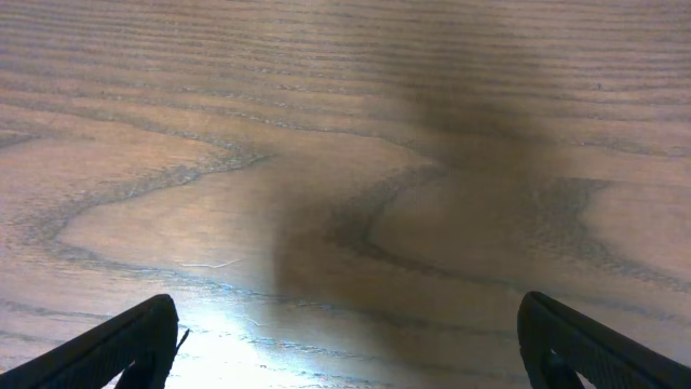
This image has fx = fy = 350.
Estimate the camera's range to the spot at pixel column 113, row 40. 17.5 centimeters, roughly.
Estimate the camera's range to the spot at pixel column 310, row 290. 15.4 centimeters, roughly.
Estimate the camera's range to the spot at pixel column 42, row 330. 15.0 centimeters, roughly.
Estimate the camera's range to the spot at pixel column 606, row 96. 17.2 centimeters, roughly.
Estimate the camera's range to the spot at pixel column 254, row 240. 15.8 centimeters, roughly.
